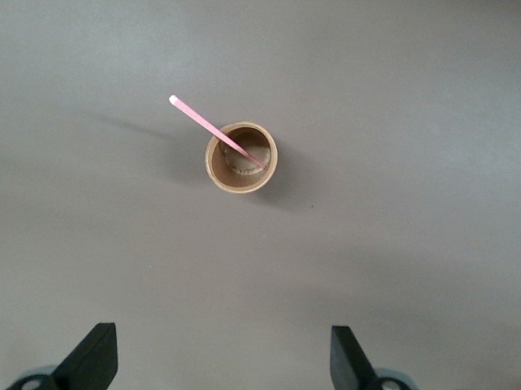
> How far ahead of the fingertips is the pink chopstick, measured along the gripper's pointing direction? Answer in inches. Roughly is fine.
Around 10 inches to go.
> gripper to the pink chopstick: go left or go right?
Left, judging by the image.
